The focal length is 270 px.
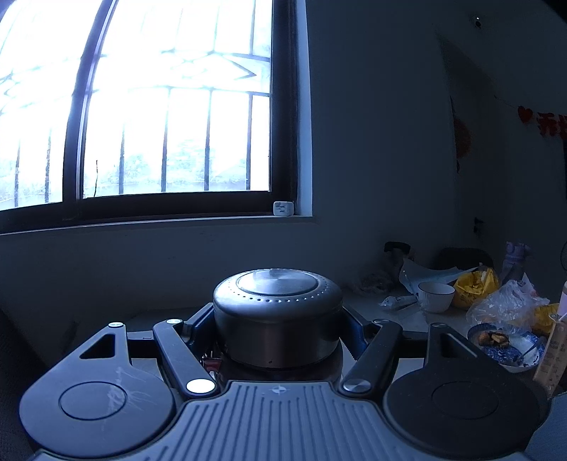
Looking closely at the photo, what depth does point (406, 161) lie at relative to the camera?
95.7 cm

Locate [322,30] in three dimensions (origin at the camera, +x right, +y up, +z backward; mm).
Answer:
(144, 836, -741)

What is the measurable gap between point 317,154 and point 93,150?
0.744 meters

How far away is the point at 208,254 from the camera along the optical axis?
0.717 metres

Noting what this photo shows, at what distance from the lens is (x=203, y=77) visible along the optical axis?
74.4 cm

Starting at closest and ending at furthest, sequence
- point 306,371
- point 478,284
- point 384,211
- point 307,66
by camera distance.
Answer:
point 306,371
point 478,284
point 307,66
point 384,211

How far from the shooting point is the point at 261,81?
823 mm

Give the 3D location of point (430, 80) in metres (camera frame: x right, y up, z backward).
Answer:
(0.724, 0.840, -0.965)

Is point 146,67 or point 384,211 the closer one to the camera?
point 146,67

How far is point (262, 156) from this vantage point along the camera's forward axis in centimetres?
87.6

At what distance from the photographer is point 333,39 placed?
76.3 cm

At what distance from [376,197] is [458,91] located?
1.259m

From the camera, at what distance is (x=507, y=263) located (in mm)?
695

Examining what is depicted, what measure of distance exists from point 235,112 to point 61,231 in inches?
26.58

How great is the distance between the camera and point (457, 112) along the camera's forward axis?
1272 millimetres

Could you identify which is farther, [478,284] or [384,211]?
[384,211]

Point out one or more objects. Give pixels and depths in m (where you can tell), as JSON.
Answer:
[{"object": "cup", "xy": [436, 296], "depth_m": 0.646}, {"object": "patterned bowl", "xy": [507, 349]}, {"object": "barred window", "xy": [160, 106]}, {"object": "steel flask", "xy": [278, 312], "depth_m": 0.094}]

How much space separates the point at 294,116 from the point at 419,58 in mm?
800
